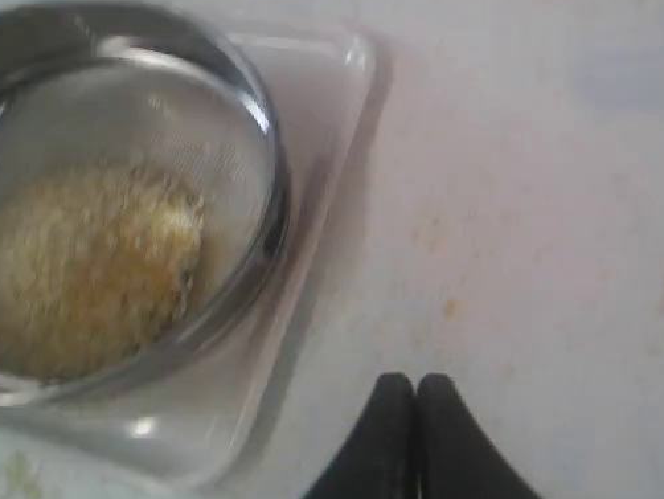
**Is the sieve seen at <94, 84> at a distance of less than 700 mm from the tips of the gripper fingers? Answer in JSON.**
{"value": true}

